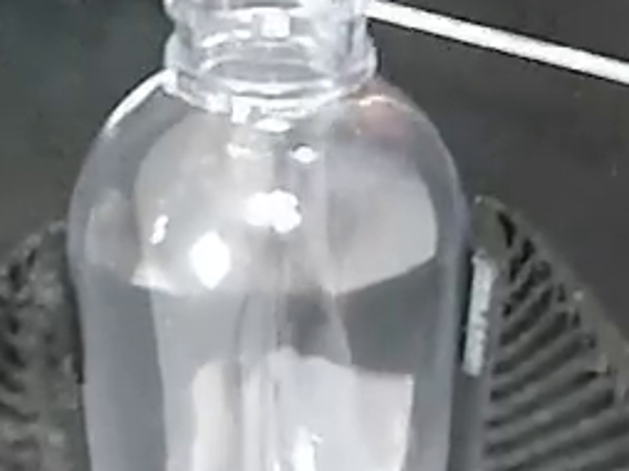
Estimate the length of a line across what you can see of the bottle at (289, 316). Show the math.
True size: about 4.1 cm
Endpoints: (80, 316), (459, 316)
Size in the image = 459 - 80 = 379 px
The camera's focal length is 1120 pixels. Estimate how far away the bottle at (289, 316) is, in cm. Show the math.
Depth = focal length * true size / size in the image = 1120 * 4.1 / 379 = 12.1 cm
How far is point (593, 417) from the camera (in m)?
0.097
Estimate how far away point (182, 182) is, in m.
0.118
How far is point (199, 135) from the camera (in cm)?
11.9
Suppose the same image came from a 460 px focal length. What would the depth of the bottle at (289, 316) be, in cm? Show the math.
Depth = focal length * true size / size in the image = 460 * 4.1 / 379 = 5.0 cm
